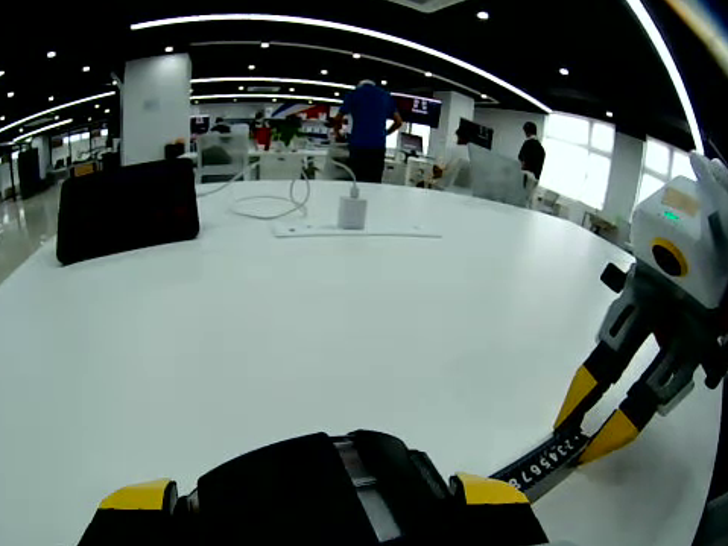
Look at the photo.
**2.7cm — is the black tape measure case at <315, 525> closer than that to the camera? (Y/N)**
N.

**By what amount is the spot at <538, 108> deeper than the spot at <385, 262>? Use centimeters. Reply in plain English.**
The camera's distance to the spot at <538, 108> is greater than its distance to the spot at <385, 262> by 461.6cm.

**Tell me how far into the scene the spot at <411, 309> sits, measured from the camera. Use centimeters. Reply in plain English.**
From the lens, the spot at <411, 309> is about 31.4cm away.

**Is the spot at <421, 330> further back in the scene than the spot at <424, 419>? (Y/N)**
Y.

